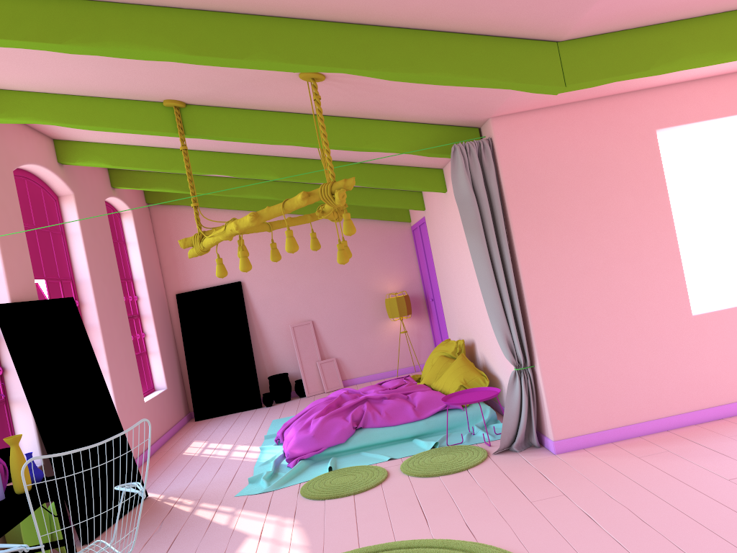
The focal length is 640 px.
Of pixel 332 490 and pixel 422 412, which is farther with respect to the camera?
pixel 422 412

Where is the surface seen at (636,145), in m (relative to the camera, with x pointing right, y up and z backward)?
(2.32, 1.19, -5.52)

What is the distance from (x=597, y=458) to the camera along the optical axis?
516 cm

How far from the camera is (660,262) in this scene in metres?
5.52

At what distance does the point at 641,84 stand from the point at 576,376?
251 cm

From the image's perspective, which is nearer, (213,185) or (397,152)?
(397,152)

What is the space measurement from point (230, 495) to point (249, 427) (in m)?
3.24

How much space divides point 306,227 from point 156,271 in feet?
8.80

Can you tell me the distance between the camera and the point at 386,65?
3.70m

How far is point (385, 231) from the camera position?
37.5 feet

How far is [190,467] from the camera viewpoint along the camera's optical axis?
7593mm

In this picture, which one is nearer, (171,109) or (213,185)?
(171,109)

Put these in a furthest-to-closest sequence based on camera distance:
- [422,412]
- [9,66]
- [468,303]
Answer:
1. [468,303]
2. [422,412]
3. [9,66]

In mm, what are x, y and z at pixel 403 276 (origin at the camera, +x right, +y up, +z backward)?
(627, 139, -11459)

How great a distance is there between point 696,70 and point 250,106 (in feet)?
12.2

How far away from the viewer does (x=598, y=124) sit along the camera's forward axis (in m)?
5.50

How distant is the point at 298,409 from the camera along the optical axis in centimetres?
1005

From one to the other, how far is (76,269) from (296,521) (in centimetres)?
459

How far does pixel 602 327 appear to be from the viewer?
549 cm

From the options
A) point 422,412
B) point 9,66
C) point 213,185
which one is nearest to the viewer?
point 9,66

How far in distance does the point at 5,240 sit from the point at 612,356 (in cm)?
558

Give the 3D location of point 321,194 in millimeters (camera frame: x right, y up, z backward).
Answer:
(-341, 650, -4622)

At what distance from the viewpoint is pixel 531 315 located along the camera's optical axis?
17.9 feet
